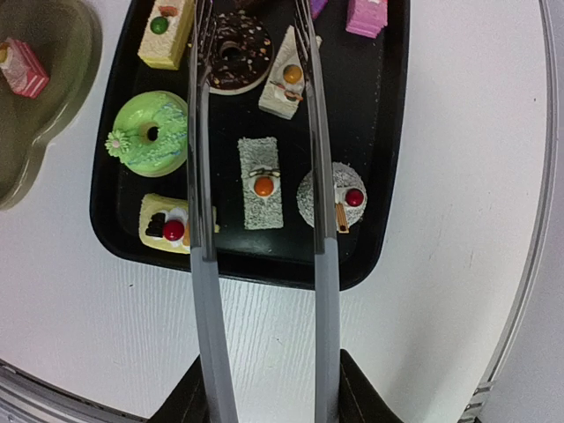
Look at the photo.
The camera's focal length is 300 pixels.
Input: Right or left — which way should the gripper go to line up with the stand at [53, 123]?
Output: Left.
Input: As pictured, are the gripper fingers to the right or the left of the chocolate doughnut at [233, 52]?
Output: Right.
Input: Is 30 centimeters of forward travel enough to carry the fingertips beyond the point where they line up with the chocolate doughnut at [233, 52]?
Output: Yes.
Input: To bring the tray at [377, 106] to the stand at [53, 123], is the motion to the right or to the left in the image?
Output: Left.
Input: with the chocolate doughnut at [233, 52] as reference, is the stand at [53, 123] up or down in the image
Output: Down.
